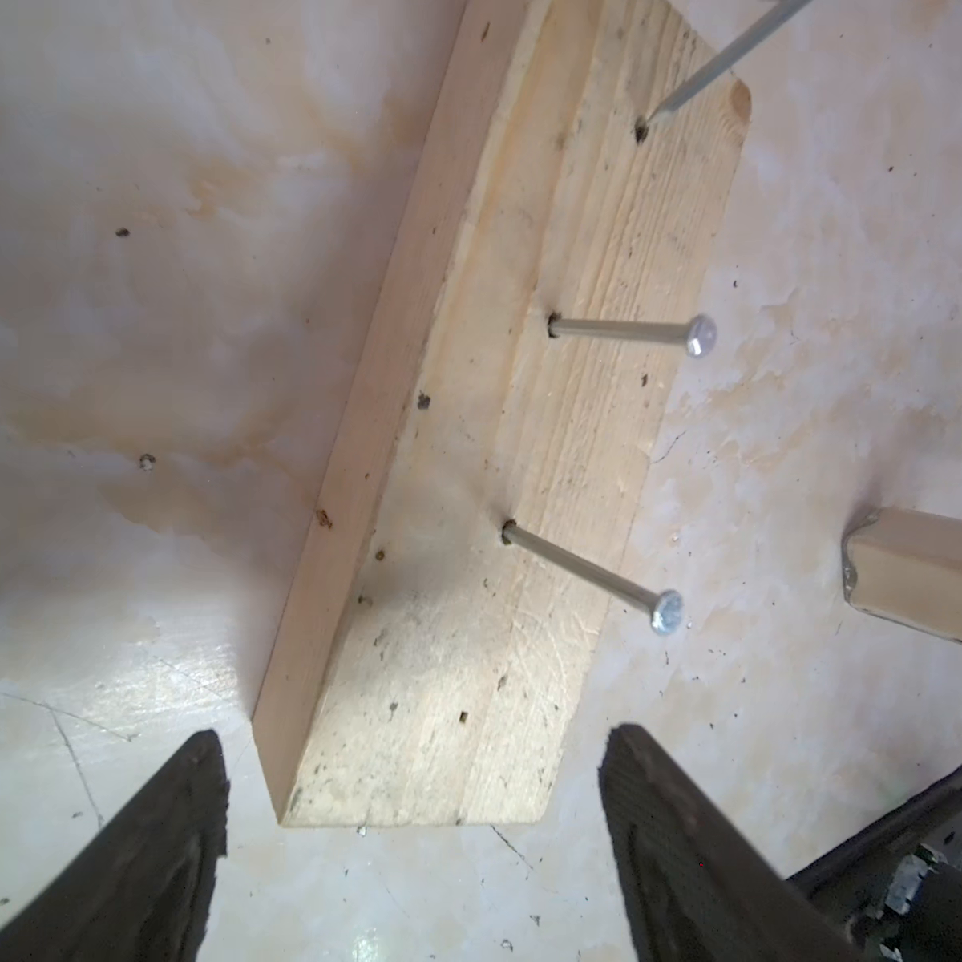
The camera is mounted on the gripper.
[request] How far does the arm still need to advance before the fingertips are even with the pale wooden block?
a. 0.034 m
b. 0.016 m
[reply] a
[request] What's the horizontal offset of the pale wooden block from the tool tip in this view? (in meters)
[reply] Right by 0.007 m.
